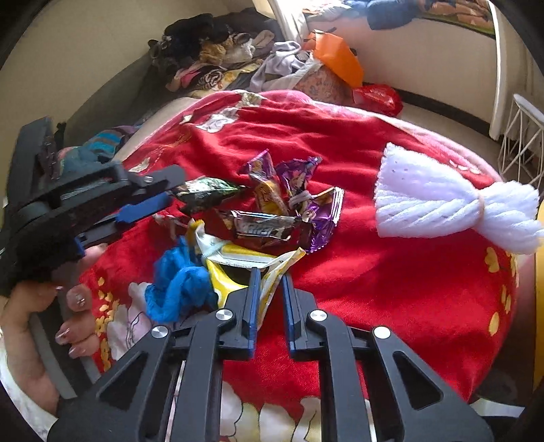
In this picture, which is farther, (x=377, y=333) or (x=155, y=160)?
(x=155, y=160)

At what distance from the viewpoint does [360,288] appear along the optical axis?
115mm

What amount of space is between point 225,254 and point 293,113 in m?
0.20

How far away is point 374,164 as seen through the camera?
0.569ft

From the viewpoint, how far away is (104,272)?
221mm

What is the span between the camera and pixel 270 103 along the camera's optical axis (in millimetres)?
325

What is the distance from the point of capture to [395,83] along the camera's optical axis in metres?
0.99

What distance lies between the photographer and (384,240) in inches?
5.07

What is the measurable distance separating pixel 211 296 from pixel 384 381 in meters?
0.12

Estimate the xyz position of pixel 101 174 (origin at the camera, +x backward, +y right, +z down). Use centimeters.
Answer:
(-8.1, -8.9, -2.5)

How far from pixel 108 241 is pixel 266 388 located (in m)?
0.18

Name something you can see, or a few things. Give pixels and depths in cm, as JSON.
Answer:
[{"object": "dark wrapper", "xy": [203, 193], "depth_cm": 17.7}, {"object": "blue wad", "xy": [177, 285], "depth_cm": 12.5}, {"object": "brown bar wrapper", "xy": [261, 227], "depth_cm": 15.1}, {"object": "yellow wrapper", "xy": [237, 261], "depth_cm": 13.9}]

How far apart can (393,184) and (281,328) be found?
0.12 m

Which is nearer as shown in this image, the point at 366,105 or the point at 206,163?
the point at 206,163

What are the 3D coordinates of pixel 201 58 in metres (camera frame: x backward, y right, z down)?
(-1.109, -0.504, -1.201)

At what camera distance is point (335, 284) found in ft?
0.40

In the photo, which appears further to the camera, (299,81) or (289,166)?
(299,81)

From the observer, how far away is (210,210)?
185 mm
